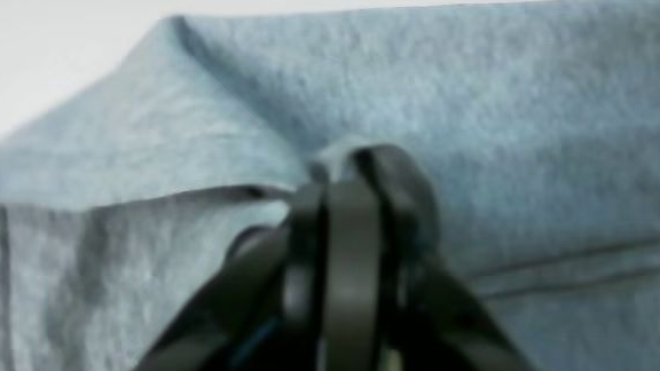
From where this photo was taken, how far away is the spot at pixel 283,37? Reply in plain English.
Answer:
Roughly 230 mm from the viewpoint.
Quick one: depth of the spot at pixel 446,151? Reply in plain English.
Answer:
Estimated at 225 mm.
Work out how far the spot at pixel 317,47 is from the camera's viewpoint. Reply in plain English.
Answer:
It's about 230 mm away.
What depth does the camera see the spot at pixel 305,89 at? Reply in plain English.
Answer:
Around 228 mm.
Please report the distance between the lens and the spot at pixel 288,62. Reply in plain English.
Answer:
Close to 229 mm.
